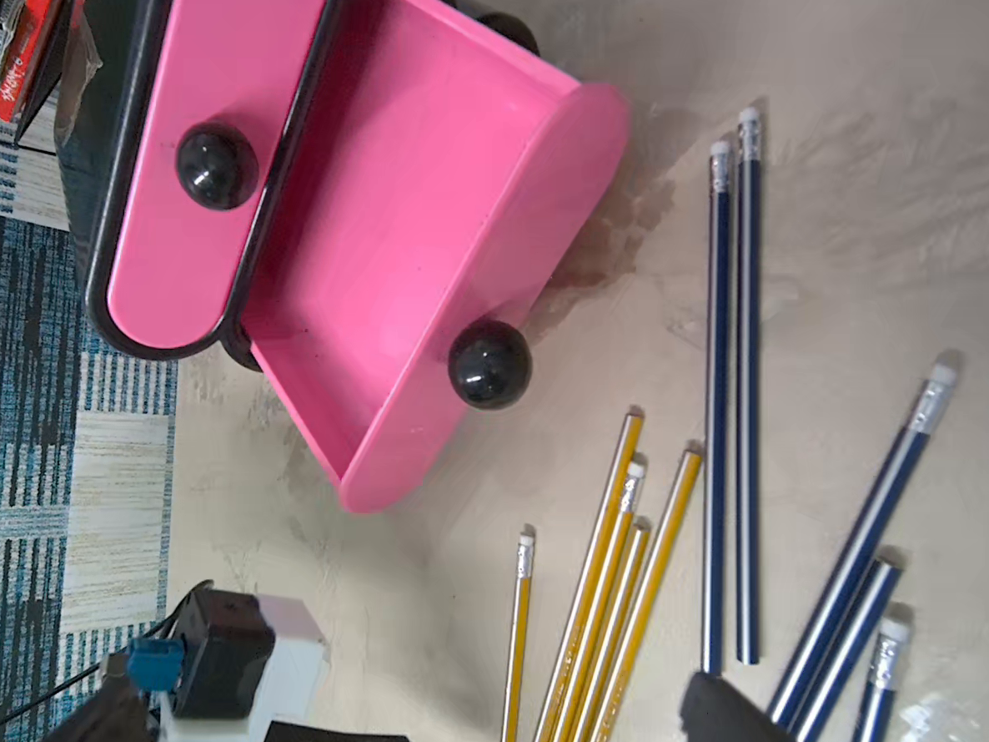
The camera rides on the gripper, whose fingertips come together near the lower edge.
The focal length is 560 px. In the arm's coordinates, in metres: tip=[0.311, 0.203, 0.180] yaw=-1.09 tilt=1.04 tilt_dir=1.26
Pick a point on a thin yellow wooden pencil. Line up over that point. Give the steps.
Thin yellow wooden pencil: pixel (636, 417)
Where the gripper would land: (776, 613)
Offset right in the picture ~ -0.044 m
Offset up in the picture ~ 0.071 m
Picture right, in the arm's axes = (cos(yaw), sin(yaw)) = (cos(-1.09), sin(-1.09)) = (0.462, -0.887)
Picture up, in the arm's axes = (-sin(yaw), cos(yaw)) = (0.887, 0.462)
Move = offset right * picture right + offset up * picture up = -0.044 * (0.462, -0.887) + 0.071 * (0.887, 0.462) = (0.043, 0.072) m
Goal = tip + move = (0.311, 0.203) + (0.043, 0.072) = (0.354, 0.275) m
Length of the move = sqrt(0.043**2 + 0.072**2) = 0.084 m
Lined up to begin with (within 0.02 m)? 0.084 >= 0.02, so no
